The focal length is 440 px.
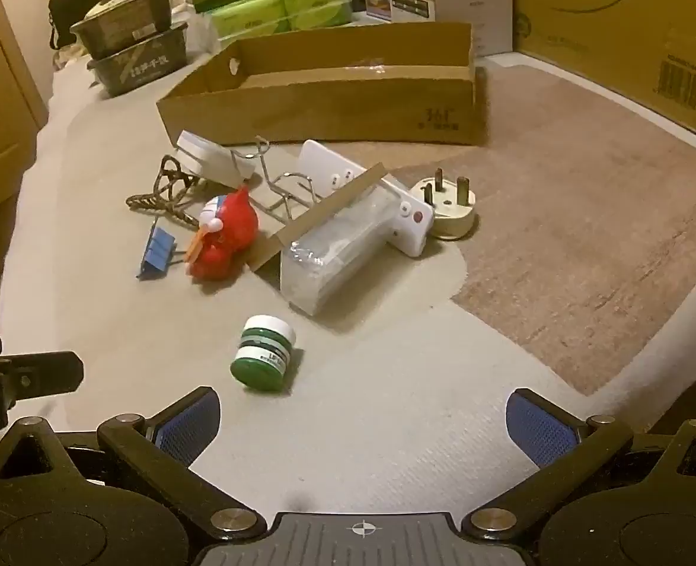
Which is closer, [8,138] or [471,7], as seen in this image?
[471,7]

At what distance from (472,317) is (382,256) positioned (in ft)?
0.27

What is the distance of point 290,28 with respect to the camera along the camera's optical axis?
70.0 centimetres

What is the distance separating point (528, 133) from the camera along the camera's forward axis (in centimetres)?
39.4

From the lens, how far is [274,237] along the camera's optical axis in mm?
242

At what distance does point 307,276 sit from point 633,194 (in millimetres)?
278

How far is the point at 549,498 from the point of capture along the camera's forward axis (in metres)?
0.06

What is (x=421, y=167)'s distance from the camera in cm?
37.5

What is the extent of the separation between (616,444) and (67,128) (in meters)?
0.86

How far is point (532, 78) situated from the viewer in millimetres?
481

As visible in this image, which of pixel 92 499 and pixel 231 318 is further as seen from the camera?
pixel 231 318

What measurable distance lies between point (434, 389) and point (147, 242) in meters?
0.28

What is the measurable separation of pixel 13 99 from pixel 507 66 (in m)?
1.92

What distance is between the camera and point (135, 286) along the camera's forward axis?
0.33 m

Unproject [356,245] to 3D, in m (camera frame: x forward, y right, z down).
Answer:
(0.263, 0.005, -0.022)

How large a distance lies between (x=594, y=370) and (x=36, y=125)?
2.12m

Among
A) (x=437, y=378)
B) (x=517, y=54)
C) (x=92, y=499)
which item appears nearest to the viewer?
(x=92, y=499)

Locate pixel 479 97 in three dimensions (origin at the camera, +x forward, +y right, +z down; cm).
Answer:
(45.5, 14.7, -20.9)

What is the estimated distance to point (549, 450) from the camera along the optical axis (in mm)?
97

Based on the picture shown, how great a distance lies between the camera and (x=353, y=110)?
1.279 ft

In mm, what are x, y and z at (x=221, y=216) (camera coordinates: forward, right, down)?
(304, -90, -47)

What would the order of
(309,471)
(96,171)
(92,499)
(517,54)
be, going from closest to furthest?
(92,499) < (309,471) < (96,171) < (517,54)

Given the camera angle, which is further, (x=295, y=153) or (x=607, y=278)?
(x=295, y=153)
